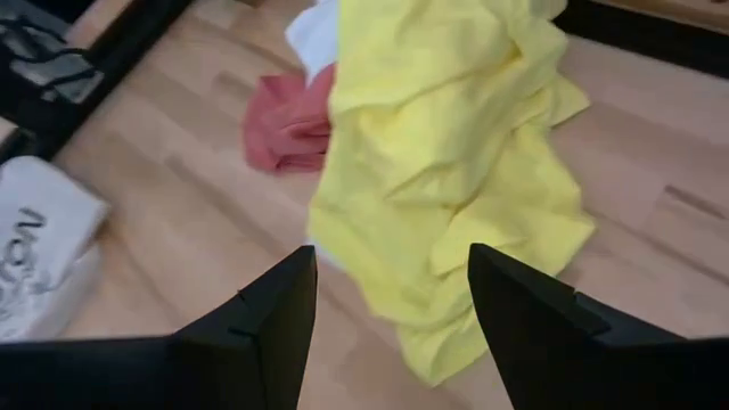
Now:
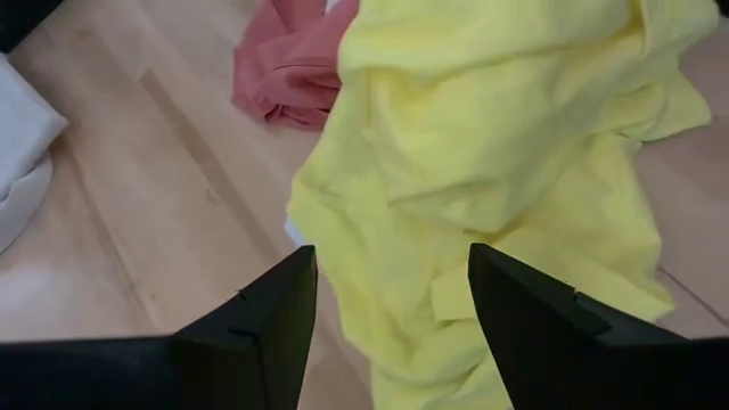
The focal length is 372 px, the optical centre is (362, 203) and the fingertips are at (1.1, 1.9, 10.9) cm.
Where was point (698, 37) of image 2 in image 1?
[559, 53]
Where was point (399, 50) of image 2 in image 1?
[370, 94]
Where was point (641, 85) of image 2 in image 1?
[537, 90]
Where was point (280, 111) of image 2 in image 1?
[287, 160]
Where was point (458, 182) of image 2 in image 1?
[428, 167]
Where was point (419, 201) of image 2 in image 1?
[405, 188]
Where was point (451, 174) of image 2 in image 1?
[422, 163]
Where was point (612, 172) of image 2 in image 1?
[535, 150]
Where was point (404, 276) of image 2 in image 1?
[408, 252]
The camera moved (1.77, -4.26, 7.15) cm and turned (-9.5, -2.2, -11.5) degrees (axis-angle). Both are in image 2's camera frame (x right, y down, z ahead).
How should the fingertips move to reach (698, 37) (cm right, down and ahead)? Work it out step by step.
Match in image 1: (559, 53)
Lens distortion: small
With the camera's turn undone = (559, 53) rotated by (9.5, 2.2, 11.5) degrees = (629, 21)
Parallax in x = 629 - 698 = -69 px
Pixels from centre = 629 - 362 = 267 px
Depth = (focal length * move right - pixels from centre * move ahead) / parallax = (372 * 1.77 - 267 * 7.15) / (-69) = (658.44 - 1909.05) / (-69) = -1250.61 / (-69) = 18.1 cm
Right of the camera ≈ 16.6 cm
Down from the camera ≈ -8.2 cm
From the fingertips = (right, down, depth) - fingertips = (16.6, -8.2, 18.1) - (1.1, 1.9, 10.9) = (15.5, -10.1, 7.2) cm
Between the fingers? no
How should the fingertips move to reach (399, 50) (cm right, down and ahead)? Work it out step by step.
Match in image 1: (370, 94)
Lens distortion: small
With the camera's turn undone = (370, 94) rotated by (9.5, 2.2, 11.5) degrees = (415, 29)
Parallax in y = 29 - 50 = -21 px
Pixels from centre = 29 - 203 = -174 px
Depth = (focal length * move down - pixels from centre * move ahead) / parallax = (372 * (-4.26) - (-174) * 7.15) / (-21) = (-1584.72 - (-1244.1)) / (-21) = -340.62 / (-21) = 16.2 cm
Right of the camera = (x - centre x) * depth / focal length = (399 - 362) * 16.2 / 372 = 1.6 cm
Down from the camera = (y - centre y) * depth / focal length = (50 - 203) * 16.2 / 372 = -6.7 cm
From the fingertips = (right, down, depth) - fingertips = (1.6, -6.7, 16.2) - (1.1, 1.9, 10.9) = (0.5, -8.6, 5.3) cm
Between the fingers? no
